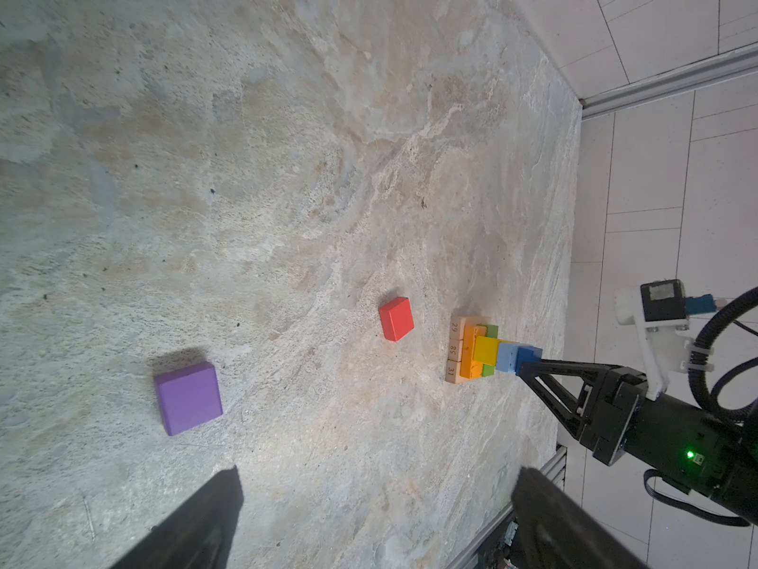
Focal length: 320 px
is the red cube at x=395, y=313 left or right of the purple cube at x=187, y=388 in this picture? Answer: right
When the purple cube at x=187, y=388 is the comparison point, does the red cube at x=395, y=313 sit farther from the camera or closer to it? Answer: farther
